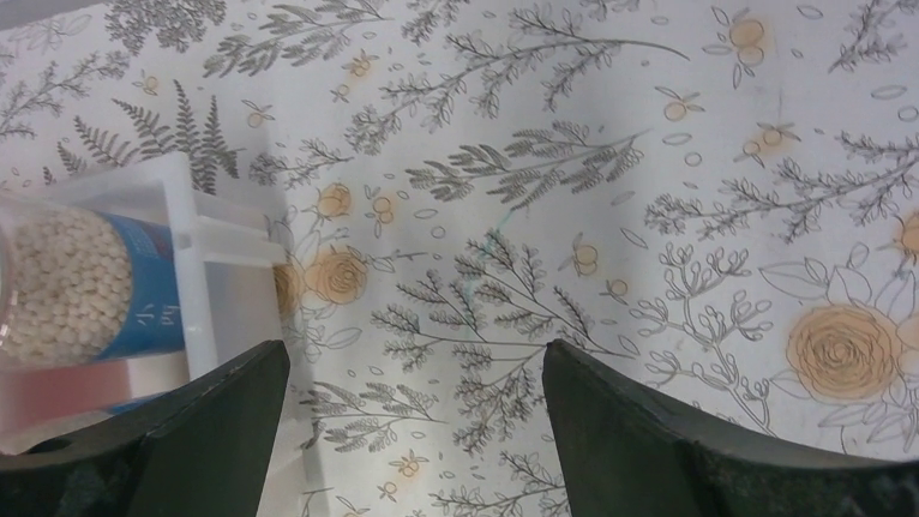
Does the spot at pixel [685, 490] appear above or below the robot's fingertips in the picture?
below
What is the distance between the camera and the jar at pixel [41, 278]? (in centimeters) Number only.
15.5
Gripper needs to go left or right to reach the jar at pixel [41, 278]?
left
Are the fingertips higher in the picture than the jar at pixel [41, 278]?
no
